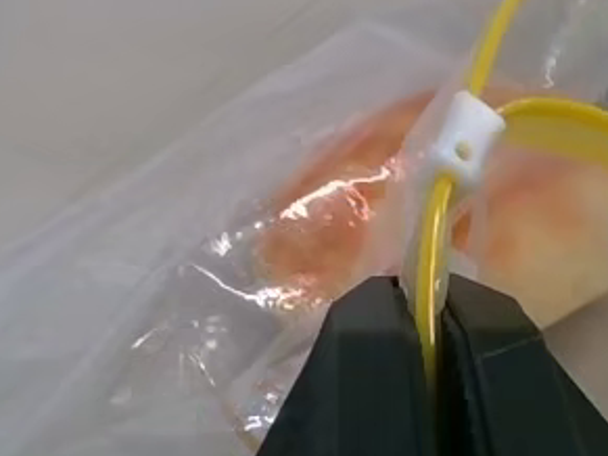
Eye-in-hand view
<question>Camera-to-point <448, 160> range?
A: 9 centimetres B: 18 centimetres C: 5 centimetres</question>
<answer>A</answer>
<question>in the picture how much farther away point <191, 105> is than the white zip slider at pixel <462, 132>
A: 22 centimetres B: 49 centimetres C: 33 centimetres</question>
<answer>A</answer>
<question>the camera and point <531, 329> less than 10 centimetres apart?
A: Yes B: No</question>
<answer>A</answer>
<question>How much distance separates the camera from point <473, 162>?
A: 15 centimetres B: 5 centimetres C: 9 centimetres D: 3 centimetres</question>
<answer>C</answer>
